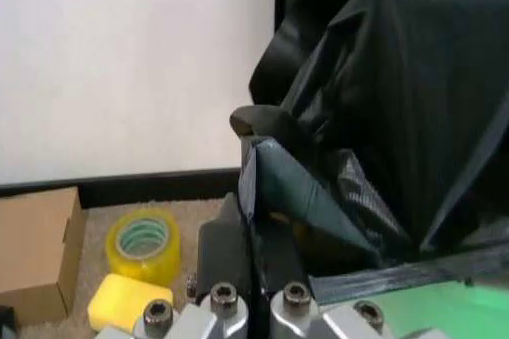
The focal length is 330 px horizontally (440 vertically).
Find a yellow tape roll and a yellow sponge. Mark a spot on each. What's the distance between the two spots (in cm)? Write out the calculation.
Yellow tape roll: at (143, 240), depth ≈ 49.9 cm
Yellow sponge: at (123, 297), depth ≈ 40.5 cm
Difference across the image ≈ 4.7 cm
Depth difference = 49.9 − 40.5 = 9.4 cm
Distance = √(difference across the image² + depth difference²) = √(4.7² + 9.4²) = 10.5 cm
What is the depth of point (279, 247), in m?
0.117
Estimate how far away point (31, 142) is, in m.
0.530
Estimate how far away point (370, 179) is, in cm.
14.1
